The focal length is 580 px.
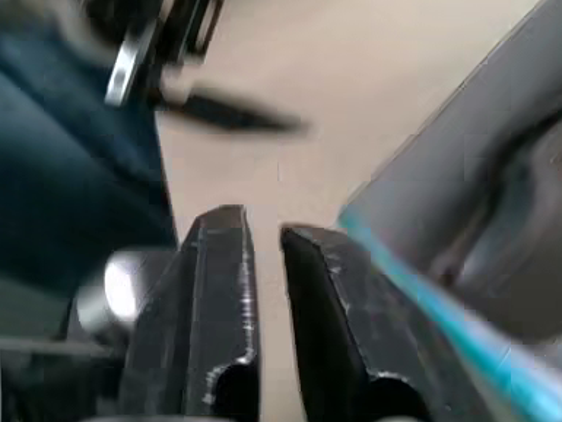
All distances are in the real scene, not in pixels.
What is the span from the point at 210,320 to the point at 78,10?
23.6cm

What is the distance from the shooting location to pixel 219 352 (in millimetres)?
65

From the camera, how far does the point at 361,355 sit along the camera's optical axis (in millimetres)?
67

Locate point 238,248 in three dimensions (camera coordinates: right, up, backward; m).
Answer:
(-0.006, -0.005, -0.082)

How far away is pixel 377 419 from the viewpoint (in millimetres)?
67

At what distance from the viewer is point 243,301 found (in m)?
0.071

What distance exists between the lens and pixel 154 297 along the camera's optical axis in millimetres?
72

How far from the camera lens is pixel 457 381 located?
6.9 centimetres

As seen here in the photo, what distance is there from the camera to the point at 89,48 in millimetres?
272

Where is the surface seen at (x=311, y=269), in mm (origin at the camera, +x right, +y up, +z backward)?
(4, -8, -83)

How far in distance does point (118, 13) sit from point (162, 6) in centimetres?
2.0

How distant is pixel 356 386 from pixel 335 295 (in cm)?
1.2

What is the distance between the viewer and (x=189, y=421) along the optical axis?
0.060m

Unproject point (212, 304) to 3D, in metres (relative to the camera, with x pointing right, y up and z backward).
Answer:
(-0.008, -0.011, -0.070)

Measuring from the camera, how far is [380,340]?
6.9 centimetres
